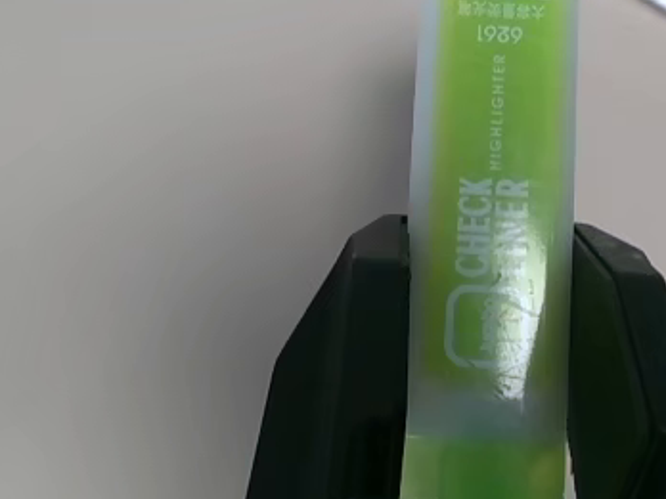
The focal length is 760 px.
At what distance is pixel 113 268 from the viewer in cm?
17.7

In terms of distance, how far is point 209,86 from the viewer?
0.18 m

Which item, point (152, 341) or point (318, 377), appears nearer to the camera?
point (318, 377)

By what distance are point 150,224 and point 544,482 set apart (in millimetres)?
111

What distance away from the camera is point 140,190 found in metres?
0.18

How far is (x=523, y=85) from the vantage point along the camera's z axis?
4.09 inches

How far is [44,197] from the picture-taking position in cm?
18.1

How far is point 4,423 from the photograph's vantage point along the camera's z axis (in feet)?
0.56

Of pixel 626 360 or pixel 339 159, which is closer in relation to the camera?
pixel 626 360

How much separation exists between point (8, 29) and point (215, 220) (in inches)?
2.80

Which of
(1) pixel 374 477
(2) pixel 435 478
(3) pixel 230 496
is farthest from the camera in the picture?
(3) pixel 230 496

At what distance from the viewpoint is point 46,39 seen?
19.0cm

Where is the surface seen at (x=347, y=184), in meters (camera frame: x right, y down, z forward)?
(0.004, -0.015, 0.176)

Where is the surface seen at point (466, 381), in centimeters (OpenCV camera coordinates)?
(1.8, 1.8, 10.1)

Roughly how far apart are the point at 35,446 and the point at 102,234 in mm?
47

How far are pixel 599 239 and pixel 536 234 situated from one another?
1.1 cm

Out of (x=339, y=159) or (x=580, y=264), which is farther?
(x=339, y=159)

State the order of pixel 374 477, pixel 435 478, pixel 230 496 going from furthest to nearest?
pixel 230 496 > pixel 435 478 > pixel 374 477

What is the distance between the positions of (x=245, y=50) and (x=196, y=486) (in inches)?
3.94

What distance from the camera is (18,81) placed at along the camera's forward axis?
188 millimetres

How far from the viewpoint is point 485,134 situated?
0.341 ft

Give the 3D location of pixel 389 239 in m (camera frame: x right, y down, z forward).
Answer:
(0.008, -0.001, 0.104)
